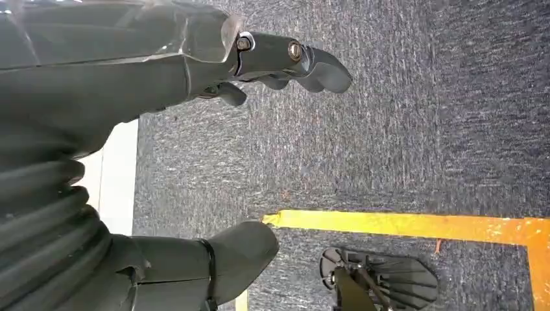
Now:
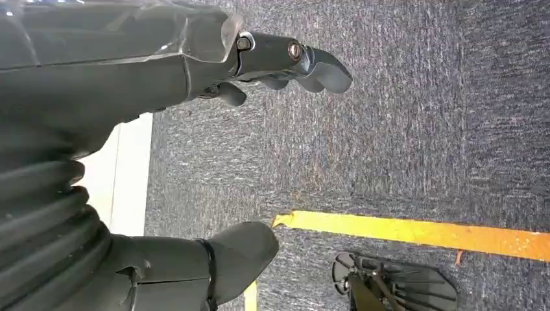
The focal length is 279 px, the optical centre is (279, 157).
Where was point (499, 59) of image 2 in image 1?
[467, 57]
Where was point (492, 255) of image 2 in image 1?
[468, 242]
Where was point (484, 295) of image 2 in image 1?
[462, 281]
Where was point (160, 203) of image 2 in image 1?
[148, 209]
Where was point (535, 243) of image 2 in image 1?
[506, 229]
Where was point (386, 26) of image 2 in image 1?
[362, 28]
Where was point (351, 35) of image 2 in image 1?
[330, 38]
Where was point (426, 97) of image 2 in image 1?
[402, 95]
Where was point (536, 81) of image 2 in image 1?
[500, 78]
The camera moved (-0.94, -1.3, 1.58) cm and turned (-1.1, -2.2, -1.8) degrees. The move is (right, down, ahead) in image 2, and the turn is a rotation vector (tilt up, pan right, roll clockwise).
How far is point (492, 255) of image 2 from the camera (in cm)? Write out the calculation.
In image 1: (468, 242)
Lens distortion: small
Corrected for the turn = (468, 242) rotated by (1.1, 2.2, 1.8) degrees = (480, 245)
Disparity in x = 480 - 492 = -12 px
Pixels from centre = 480 - 279 = 201 px
Depth = (focal length · move right - pixels from centre · move ahead) / disparity = (279 · (-0.94) - 201 · 1.58) / (-12) = (-262.26 - 317.58) / (-12) = -579.84 / (-12) = 48.3 cm
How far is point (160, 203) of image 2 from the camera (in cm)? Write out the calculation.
In image 1: (148, 209)
Lens distortion: small
Corrected for the turn = (148, 209) rotated by (1.1, 2.2, 1.8) degrees = (160, 199)
Disparity in y = 199 - 203 = -4 px, too small to triangulate
Depth by eye ≈ 111.7 cm
